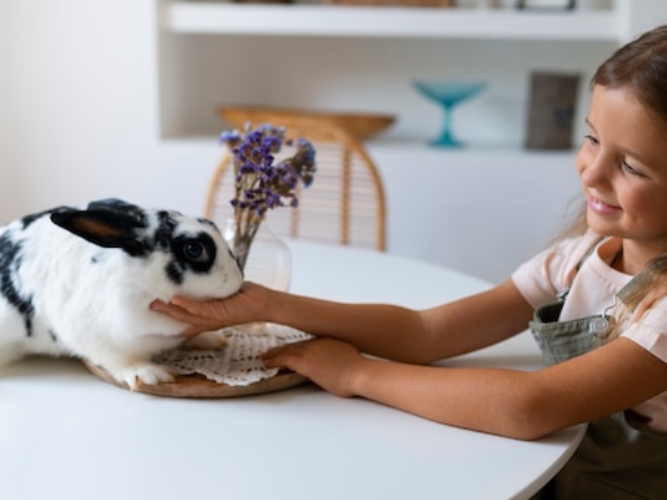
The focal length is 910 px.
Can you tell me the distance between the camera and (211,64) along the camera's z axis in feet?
10.0

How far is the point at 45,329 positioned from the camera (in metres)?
1.04

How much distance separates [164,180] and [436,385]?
6.36ft

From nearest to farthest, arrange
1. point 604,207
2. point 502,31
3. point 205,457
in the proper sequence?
point 205,457, point 604,207, point 502,31

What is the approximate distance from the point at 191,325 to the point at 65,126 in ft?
6.35

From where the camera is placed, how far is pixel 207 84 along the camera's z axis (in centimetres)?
306

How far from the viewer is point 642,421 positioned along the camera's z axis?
1.02 m

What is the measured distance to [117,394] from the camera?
1.00 metres

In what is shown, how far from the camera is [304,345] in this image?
41.8 inches

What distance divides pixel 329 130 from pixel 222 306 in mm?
1188

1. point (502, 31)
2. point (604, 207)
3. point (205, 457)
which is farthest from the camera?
point (502, 31)

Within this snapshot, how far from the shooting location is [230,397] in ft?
3.28

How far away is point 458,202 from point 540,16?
1.86ft

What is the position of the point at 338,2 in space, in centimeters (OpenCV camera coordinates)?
(2, -75, 276)

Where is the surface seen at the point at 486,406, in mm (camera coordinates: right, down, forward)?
(156, 159, 914)

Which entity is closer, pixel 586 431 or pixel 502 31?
pixel 586 431

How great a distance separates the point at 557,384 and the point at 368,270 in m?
0.62

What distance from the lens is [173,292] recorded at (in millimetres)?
1004

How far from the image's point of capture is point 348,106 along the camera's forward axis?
3.04 m

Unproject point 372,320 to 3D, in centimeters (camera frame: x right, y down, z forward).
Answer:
(5, 9, 113)

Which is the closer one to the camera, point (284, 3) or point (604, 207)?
point (604, 207)

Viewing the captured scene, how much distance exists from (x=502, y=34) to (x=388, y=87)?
0.54 metres

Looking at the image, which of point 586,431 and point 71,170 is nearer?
point 586,431
